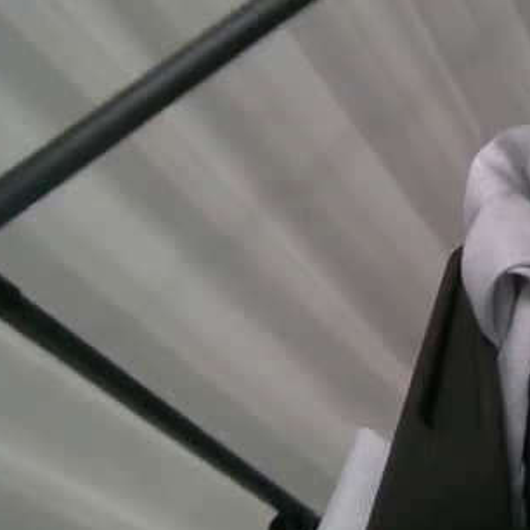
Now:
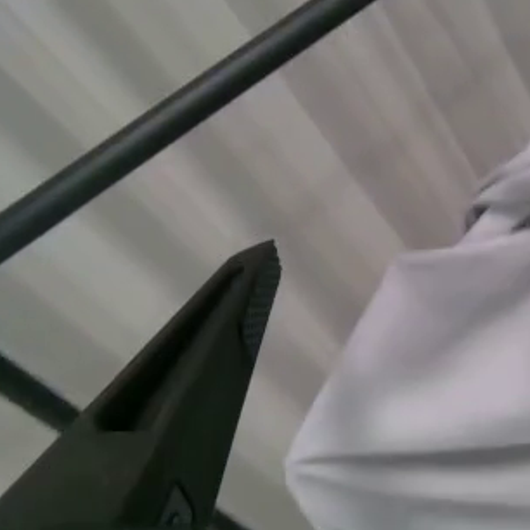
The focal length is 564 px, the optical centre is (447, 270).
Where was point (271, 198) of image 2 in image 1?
[281, 158]
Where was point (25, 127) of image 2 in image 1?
[37, 82]
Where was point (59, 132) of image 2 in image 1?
[71, 88]
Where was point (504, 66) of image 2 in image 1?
[516, 27]
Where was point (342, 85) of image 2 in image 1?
[352, 44]
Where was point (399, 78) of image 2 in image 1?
[409, 38]
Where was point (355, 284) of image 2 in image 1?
[364, 247]
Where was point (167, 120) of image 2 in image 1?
[182, 70]
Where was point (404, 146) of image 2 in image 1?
[414, 108]
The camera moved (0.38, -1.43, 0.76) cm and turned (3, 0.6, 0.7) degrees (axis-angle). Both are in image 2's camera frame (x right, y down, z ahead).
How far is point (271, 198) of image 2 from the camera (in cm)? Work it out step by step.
In image 1: (281, 158)
Lens distortion: small
With the camera's turn undone = (281, 158) rotated by (-3, -0.6, -0.7) degrees = (275, 190)
Shift in y = 190 − 198 = -8 px, too small to triangulate
Estimated depth ≈ 100.5 cm
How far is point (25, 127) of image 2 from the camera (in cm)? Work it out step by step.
In image 1: (37, 82)
Lens distortion: too large to triangulate
Estimated depth ≈ 78.9 cm
